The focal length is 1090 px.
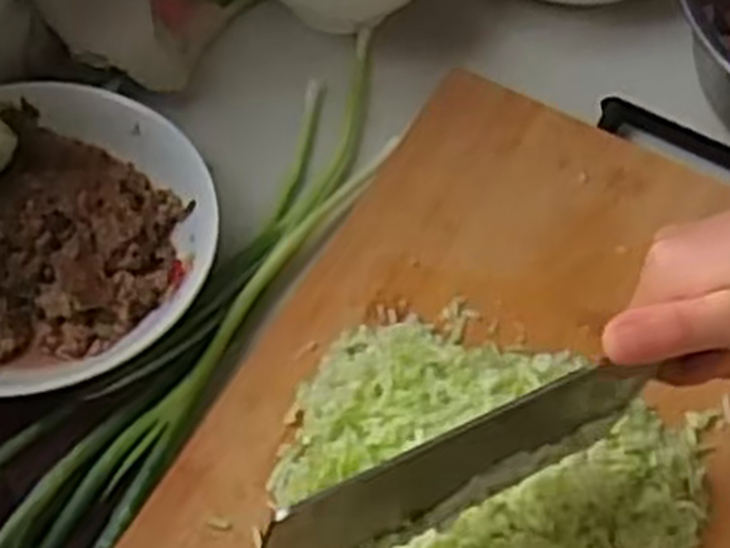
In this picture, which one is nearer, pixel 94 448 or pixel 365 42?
pixel 94 448

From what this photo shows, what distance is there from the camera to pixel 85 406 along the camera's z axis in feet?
1.648

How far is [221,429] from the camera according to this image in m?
0.509

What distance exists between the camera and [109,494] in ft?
1.641

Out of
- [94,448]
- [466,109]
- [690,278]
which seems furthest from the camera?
[466,109]

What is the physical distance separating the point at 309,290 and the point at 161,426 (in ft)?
0.332

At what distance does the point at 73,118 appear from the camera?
591 millimetres

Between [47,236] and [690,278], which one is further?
[47,236]

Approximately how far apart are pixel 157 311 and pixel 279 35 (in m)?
0.232

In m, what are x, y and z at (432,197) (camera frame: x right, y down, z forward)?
(0.037, -0.042, 0.599)

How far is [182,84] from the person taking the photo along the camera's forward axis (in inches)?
24.82

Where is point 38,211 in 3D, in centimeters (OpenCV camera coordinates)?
(-16.4, -3.2, 54.9)

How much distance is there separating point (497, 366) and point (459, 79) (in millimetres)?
207

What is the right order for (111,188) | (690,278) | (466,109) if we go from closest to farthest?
(690,278) < (111,188) < (466,109)

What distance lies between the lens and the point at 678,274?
402 millimetres

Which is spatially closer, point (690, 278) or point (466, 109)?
point (690, 278)

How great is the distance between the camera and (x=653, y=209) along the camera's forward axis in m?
0.600

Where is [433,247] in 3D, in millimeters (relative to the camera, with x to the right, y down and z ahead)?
(36, -14, 576)

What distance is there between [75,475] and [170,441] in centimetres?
4.6

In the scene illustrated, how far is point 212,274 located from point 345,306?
2.70 inches

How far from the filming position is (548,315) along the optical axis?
55.5 cm

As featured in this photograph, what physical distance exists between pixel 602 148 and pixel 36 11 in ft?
1.088

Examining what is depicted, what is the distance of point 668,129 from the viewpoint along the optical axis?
0.642m
